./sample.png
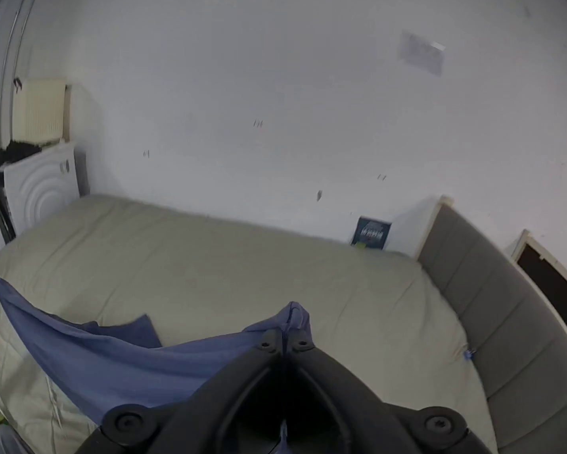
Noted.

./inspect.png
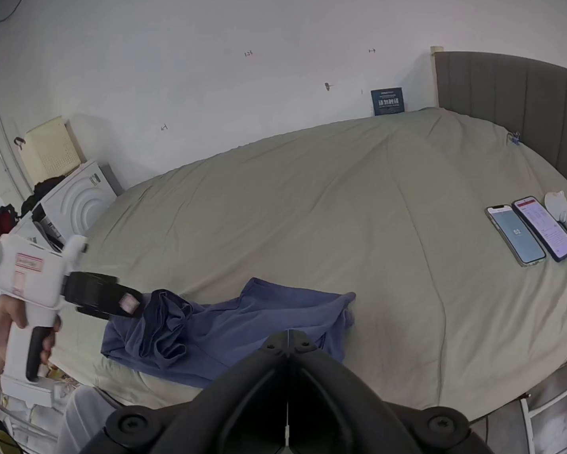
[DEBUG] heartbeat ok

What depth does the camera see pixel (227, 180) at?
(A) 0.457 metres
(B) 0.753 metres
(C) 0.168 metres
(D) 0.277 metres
(B)
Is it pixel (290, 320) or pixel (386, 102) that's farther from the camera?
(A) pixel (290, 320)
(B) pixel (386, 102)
(B)
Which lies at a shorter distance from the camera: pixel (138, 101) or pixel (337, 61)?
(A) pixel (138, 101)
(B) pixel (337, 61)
(B)
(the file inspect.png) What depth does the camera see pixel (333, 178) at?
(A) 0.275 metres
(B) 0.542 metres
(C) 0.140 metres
(B)
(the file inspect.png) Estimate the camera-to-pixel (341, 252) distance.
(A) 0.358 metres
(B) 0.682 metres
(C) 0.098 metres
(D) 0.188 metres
(A)
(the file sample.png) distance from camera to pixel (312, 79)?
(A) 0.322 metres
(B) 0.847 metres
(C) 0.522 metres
(B)
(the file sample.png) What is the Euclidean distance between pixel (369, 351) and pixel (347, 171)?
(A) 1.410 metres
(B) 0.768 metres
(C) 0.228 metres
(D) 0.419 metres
(B)
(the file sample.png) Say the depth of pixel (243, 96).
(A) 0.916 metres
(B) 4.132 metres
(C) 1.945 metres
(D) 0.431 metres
(A)
